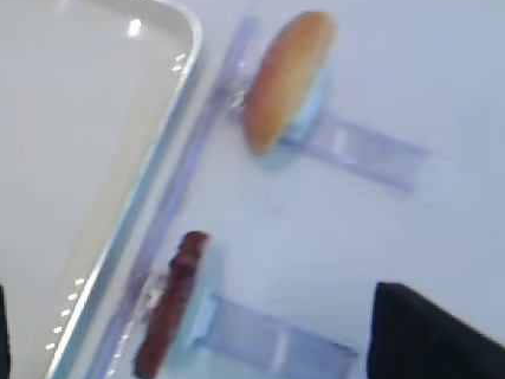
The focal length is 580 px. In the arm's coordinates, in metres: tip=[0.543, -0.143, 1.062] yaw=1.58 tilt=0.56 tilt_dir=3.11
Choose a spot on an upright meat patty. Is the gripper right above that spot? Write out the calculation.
Upright meat patty: at (173, 302)
Where the gripper would land: (177, 311)
Gap right in the picture ≈ -0.002 m
Gap up in the picture ≈ 0.005 m
Picture right, in the arm's axes = (cos(yaw), sin(yaw)) = (cos(1.58), sin(1.58)) = (-0.009, 1.000)
Picture up, in the arm's axes = (-sin(yaw), cos(yaw)) = (-1.000, -0.009)
Move = gap right × picture right + gap up × picture up = -0.002 × (-0.009, 1.000) + 0.005 × (-1.000, -0.009) = (-0.005, -0.002) m
Target = tip + move = (0.543, -0.143) + (-0.005, -0.002) = (0.538, -0.145) m
Length of the move = √((-0.005)² + (-0.002)²) = 0.005 m
Lined up (within 0.02 m)? 0.005 < 0.02, so yes
